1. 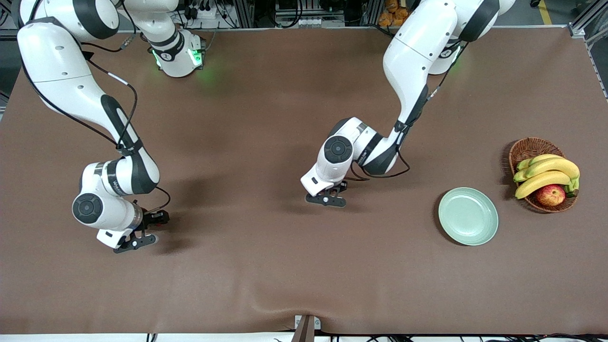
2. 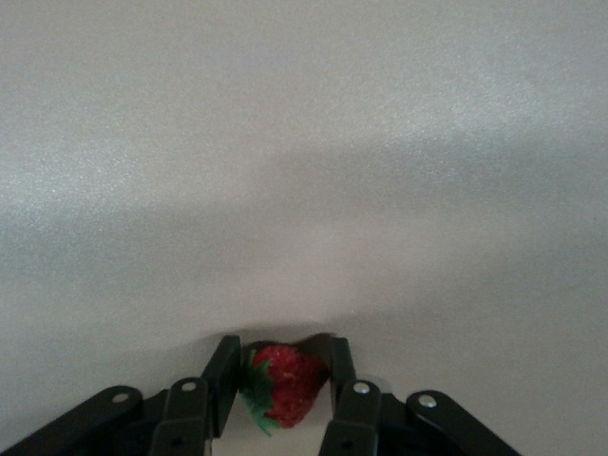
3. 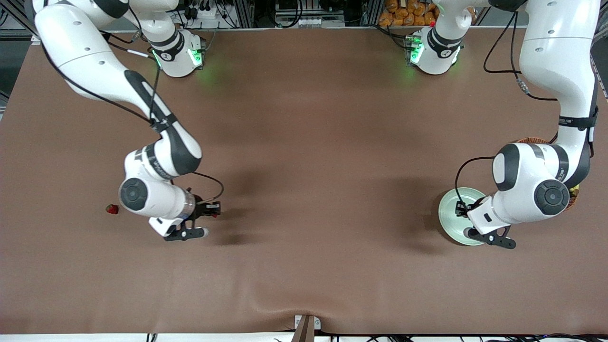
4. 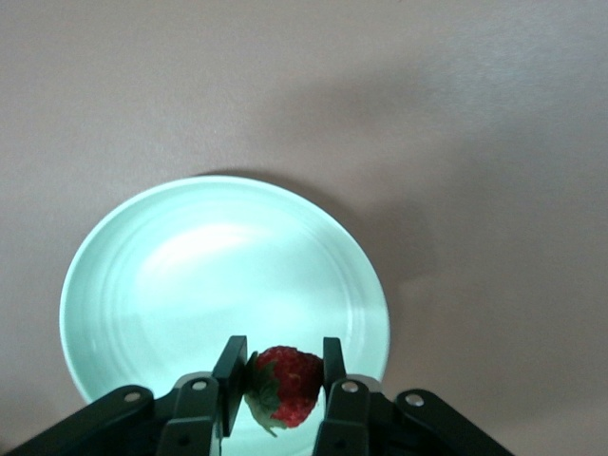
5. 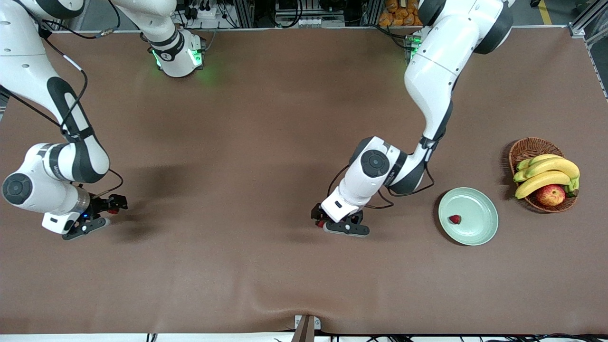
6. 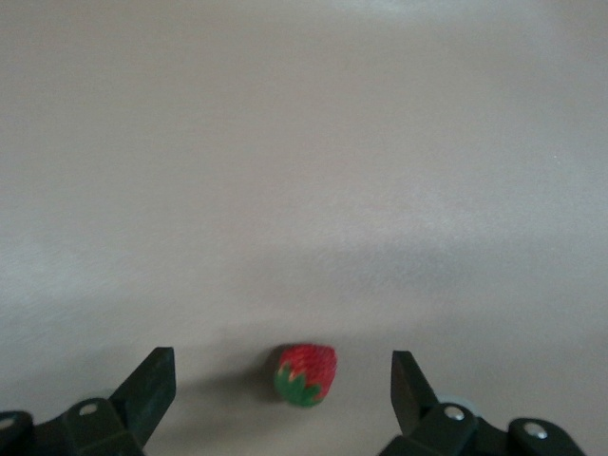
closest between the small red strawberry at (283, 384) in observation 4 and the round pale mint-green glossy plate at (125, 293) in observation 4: small red strawberry
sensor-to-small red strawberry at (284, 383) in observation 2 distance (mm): 135
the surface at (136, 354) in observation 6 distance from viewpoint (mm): 192
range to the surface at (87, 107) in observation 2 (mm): 141
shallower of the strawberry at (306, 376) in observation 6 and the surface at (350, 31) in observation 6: strawberry at (306, 376) in observation 6
